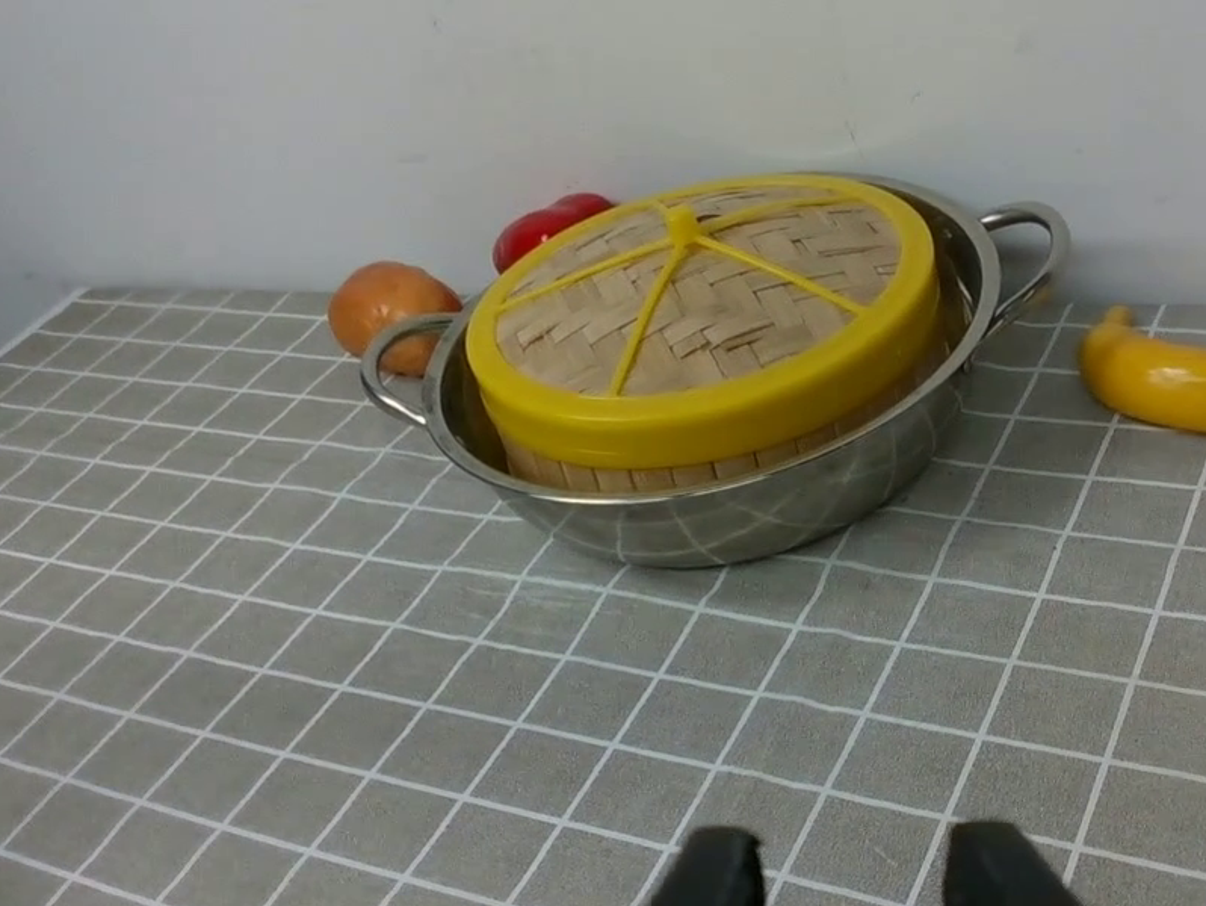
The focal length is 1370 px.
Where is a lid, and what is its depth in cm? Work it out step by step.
Location: (715, 319)
Edges: (474, 376), (934, 271)
Size in the image = √((934 - 474)² + (376 - 271)²) = 472 px
True size ≈ 21.1 cm
Distance from the camera = focal length × true size / size in the image = 1370 × 21.1 / 472 = 61.2 cm
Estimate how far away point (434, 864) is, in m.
0.522
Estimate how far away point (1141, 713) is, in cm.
50.5
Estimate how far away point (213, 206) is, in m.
0.937
